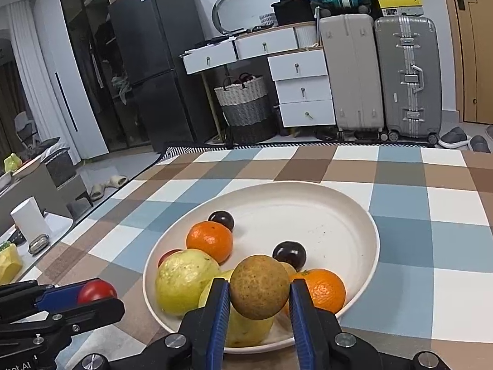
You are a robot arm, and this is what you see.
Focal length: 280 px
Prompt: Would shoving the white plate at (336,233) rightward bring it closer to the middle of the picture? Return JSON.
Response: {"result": "no"}

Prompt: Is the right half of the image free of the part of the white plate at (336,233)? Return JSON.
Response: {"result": "no"}

